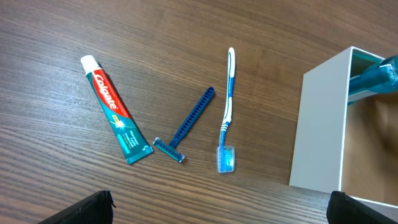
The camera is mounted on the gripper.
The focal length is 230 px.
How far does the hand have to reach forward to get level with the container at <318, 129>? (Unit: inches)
7.8 in

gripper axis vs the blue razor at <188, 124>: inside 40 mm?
No

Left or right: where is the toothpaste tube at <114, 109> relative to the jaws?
Left

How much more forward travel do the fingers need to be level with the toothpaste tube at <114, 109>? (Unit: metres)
0.186 m

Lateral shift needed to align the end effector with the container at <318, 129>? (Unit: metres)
Right 0.131 m

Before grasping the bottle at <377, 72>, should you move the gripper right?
Yes

